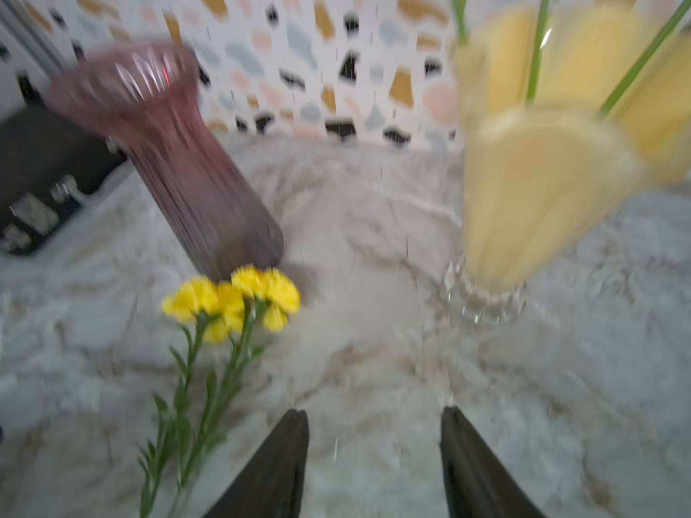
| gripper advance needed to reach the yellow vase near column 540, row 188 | 9 centimetres |
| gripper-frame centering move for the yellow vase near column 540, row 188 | Right: 9 centimetres, then up: 5 centimetres |
